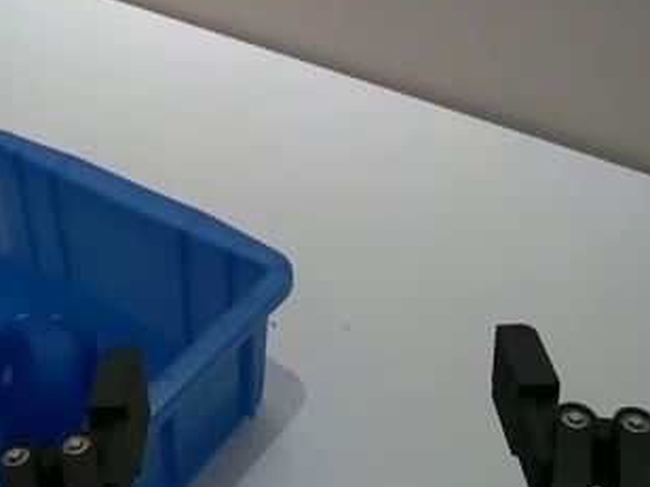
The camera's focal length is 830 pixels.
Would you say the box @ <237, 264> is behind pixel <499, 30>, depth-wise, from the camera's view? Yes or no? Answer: no
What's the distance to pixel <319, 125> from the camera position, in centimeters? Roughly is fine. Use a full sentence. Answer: The distance from the camera to pixel <319, 125> is 54 cm.
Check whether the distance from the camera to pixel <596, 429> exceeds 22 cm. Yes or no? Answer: no
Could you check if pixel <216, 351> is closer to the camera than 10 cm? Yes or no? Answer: no
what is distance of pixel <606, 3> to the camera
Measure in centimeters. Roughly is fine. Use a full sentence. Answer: Pixel <606, 3> sits 48 cm from the camera.
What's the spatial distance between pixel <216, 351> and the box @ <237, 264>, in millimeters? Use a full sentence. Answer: The real-world distance between pixel <216, 351> and the box @ <237, 264> is approximately 52 mm.
